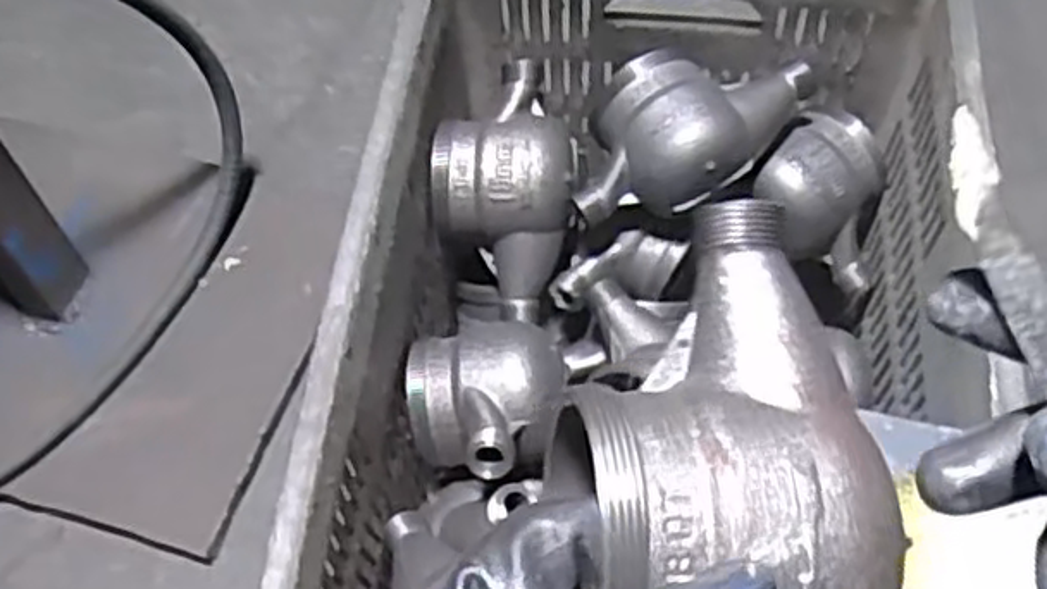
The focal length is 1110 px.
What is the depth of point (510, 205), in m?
0.646
